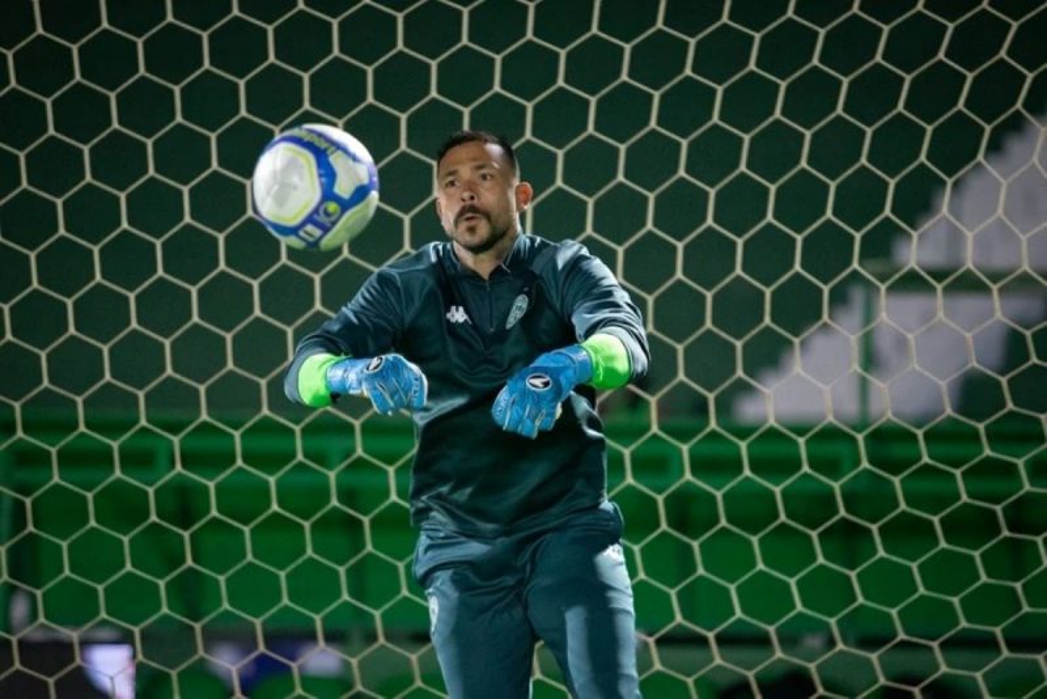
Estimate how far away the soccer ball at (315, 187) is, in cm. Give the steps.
Edge pixels: (251, 187), (379, 187)
Physical size: about 21.8 cm
Apparent size = 379 - 251 = 128 px
Focal length: about 11770 px
Depth = focal length * physical size / apparent size = 11770 * 21.8 / 128 = 2004.6 cm
